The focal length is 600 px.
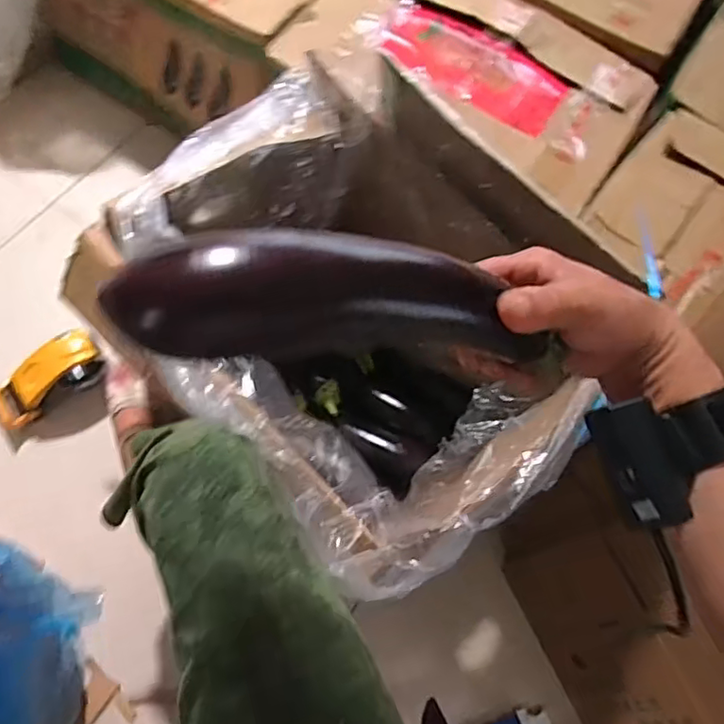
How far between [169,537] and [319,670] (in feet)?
0.443

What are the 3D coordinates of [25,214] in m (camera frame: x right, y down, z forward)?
(-0.600, -0.260, 1.010)

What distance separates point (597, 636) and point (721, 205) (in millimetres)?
583

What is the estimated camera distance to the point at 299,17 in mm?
883

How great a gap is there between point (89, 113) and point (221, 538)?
1.088 m

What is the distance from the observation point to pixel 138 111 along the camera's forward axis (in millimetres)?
1165

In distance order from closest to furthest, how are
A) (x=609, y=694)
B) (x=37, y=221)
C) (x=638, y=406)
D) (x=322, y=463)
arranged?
1. (x=638, y=406)
2. (x=322, y=463)
3. (x=609, y=694)
4. (x=37, y=221)

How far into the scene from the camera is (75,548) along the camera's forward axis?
31.13 inches

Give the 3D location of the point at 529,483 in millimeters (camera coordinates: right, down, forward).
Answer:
(134, 101, 503)

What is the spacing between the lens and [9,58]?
3.269ft

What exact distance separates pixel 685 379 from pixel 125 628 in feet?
2.409

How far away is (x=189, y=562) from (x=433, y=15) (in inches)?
34.60

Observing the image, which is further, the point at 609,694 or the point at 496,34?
the point at 496,34

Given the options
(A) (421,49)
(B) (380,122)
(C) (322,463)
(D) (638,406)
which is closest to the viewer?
(D) (638,406)

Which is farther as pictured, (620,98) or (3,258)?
(3,258)

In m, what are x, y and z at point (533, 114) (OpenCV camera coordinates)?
(0.235, -0.346, 0.891)

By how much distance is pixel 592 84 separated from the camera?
2.969 feet

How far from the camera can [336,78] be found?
69.4 cm

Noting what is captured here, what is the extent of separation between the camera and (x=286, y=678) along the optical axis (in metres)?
0.375

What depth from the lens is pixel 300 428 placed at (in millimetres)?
584

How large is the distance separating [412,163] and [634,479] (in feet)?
1.465

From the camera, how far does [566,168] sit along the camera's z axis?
32.51 inches

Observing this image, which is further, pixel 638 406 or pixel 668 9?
pixel 668 9
